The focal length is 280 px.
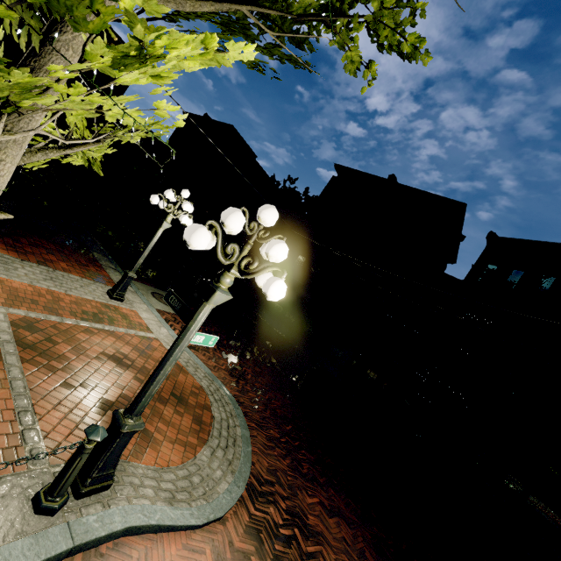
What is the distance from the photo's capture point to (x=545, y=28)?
221 feet

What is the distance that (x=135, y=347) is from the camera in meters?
6.32

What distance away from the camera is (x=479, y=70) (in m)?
77.1

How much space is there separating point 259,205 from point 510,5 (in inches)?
3891

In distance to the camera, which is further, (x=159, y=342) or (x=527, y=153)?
(x=527, y=153)

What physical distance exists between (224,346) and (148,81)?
384 inches

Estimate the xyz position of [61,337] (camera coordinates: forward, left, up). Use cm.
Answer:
(510, 397, -103)

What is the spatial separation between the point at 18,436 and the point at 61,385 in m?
1.04

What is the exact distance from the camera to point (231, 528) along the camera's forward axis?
3891mm

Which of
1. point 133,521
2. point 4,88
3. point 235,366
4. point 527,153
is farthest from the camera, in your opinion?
point 527,153

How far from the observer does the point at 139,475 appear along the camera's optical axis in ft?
11.9

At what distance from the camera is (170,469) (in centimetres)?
407

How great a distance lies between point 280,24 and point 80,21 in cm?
261

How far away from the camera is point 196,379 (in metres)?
6.86

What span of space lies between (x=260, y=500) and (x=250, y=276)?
162 inches

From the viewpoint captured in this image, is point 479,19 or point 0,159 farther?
point 479,19

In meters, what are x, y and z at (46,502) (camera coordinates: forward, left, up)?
(2.64, 2.21, -2.09)

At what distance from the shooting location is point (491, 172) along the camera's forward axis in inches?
3054

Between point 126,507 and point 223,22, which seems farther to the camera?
point 223,22

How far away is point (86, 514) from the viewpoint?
285cm

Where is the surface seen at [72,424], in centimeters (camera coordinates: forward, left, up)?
(367, 272, -189)

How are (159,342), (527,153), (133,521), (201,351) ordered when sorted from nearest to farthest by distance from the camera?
(133,521), (159,342), (201,351), (527,153)

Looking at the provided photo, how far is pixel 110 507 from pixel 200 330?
24.4 ft
